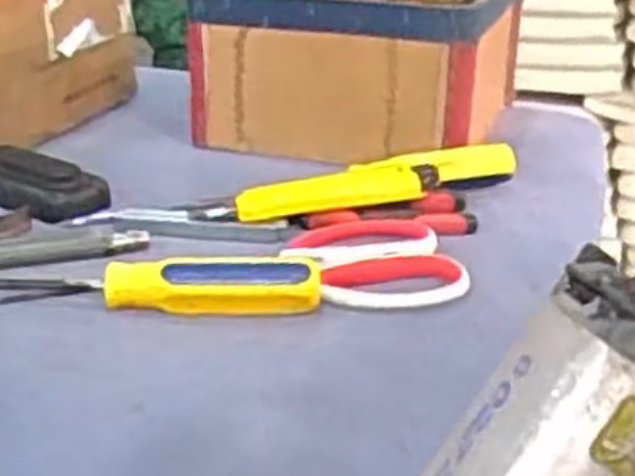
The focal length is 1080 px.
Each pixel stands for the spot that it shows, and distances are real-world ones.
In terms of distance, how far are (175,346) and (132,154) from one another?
29.4cm

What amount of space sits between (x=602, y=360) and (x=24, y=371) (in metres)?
0.366

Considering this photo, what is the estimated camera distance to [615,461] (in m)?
0.203

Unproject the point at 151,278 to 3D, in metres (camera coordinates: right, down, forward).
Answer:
(-0.088, 0.022, 0.570)

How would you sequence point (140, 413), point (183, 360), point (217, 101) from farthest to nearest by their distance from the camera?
point (217, 101)
point (183, 360)
point (140, 413)

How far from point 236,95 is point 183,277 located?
0.895 ft

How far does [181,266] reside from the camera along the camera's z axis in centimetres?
56.8

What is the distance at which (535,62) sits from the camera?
5.908ft

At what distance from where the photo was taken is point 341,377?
1.735 ft

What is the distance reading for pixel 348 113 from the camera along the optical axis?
777mm

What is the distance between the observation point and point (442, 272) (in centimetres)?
61.3

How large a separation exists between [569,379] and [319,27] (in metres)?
0.585

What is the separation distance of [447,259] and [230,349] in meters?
0.149

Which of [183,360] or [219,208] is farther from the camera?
[219,208]

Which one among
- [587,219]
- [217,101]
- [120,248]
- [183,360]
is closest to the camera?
[183,360]

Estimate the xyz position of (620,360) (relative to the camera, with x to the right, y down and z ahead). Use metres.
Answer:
(0.054, 0.022, 0.202)

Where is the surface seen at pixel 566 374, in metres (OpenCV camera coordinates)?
(0.046, 0.025, 0.206)

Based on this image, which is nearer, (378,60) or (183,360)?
(183,360)

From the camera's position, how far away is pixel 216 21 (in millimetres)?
779

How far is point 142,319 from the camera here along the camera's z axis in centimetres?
56.5

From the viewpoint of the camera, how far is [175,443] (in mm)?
468

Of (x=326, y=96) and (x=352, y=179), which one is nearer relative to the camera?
(x=352, y=179)

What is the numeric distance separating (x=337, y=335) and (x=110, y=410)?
0.132 meters
